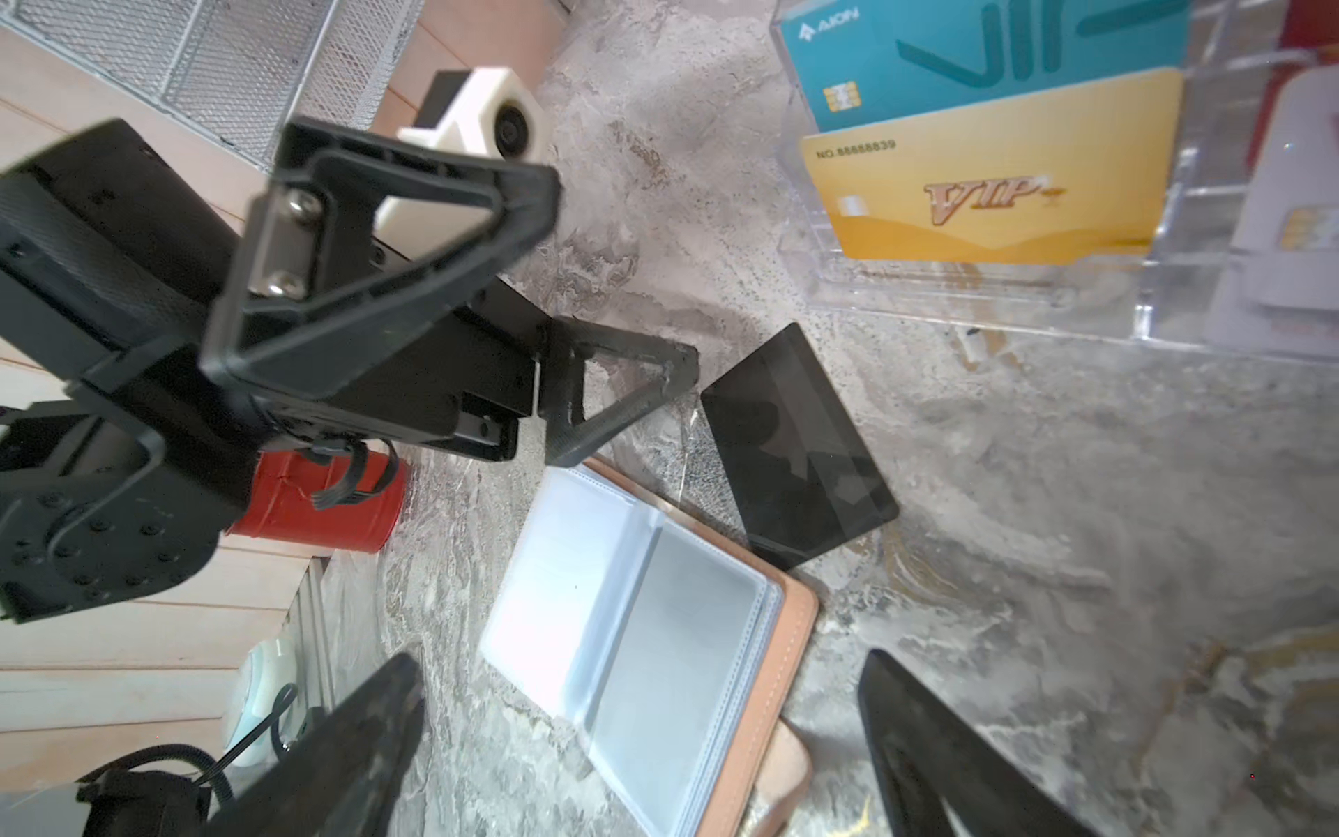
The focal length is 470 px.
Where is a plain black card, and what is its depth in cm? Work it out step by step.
Pixel: (796, 450)
Edges: (736, 365), (836, 547)
Size in pixels = √((836 - 736)² + (547 - 365)²) = 208 px
Actual size ≈ 8.4 cm
Depth = focal length · actual size / size in pixels = 470 · 8.4 / 208 = 19.0 cm
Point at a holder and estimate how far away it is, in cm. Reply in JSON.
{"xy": [653, 639], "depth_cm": 18.8}
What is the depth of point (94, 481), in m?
0.164
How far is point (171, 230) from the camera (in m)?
0.161
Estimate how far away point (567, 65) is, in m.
0.492
